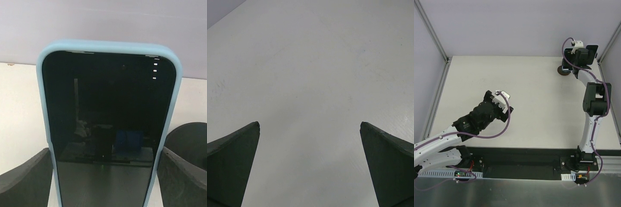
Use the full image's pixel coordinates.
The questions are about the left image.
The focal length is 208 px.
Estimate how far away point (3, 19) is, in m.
0.223
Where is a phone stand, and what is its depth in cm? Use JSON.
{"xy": [197, 138], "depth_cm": 25.6}
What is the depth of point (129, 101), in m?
0.113
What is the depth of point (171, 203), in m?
0.116
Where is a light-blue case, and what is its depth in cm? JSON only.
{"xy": [107, 45], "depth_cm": 9.7}
